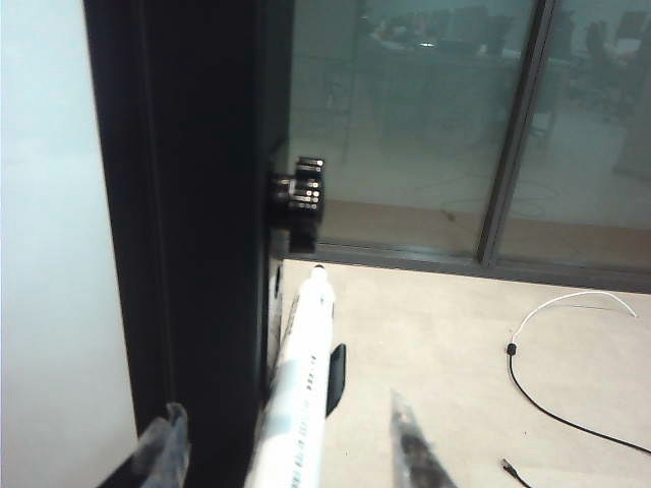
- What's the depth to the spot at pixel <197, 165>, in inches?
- About 3.2 inches.
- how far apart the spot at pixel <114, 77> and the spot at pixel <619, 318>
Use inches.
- About 78.1 inches.
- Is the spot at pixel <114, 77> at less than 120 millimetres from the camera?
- Yes.
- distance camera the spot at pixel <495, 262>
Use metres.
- About 1.834 metres.
